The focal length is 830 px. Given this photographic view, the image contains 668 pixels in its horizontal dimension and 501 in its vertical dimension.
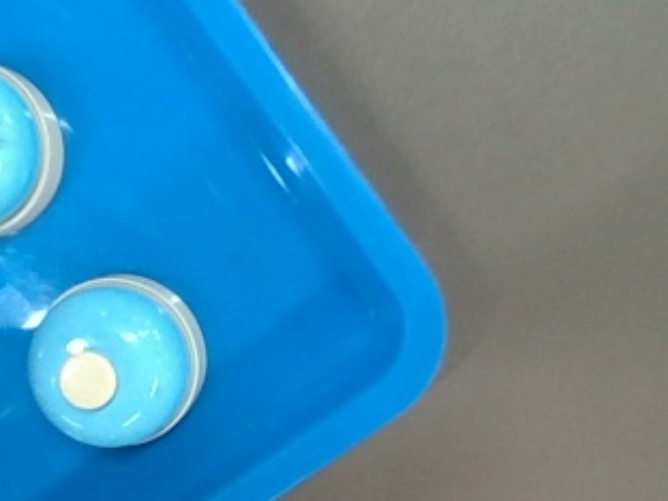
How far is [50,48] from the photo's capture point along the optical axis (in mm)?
316

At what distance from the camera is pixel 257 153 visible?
31.3 centimetres

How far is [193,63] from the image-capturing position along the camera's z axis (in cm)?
31.2

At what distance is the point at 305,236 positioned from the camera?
1.030ft

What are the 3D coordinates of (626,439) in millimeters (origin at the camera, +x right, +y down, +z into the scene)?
(112, 73, 314)

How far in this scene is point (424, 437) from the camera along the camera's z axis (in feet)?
1.042

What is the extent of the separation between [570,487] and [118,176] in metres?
0.211

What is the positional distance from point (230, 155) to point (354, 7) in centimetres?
7.0

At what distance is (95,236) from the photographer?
31.8 cm

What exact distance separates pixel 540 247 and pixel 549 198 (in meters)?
0.018

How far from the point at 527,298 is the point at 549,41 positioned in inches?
3.66

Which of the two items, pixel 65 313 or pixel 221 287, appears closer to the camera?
pixel 65 313

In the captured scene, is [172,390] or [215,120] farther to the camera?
[215,120]

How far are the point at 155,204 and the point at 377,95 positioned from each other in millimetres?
93

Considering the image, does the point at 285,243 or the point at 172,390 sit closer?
the point at 172,390

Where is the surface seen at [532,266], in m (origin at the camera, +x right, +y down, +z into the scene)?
(0.074, 0.007, 0.313)

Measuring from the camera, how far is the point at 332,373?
31.3 cm

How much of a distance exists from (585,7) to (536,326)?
0.116 metres

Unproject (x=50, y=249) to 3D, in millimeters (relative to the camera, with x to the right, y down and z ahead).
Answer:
(-110, 0, 319)

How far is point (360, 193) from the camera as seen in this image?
0.283 metres

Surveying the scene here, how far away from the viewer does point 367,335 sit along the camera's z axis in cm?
31.2
